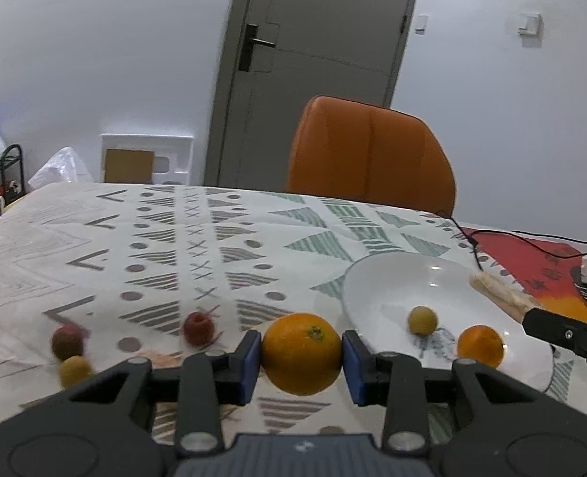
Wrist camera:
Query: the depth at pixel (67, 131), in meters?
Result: 1.452 meters or so.
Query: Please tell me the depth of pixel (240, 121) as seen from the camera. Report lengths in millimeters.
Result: The depth is 1665 millimeters.
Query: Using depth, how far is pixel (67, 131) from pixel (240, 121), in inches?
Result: About 35.1 inches apart.
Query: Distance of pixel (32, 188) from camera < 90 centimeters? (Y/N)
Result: N
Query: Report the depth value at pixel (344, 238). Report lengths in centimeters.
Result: Roughly 46.0 centimeters.
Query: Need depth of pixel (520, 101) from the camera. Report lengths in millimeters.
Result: The depth is 955 millimeters.
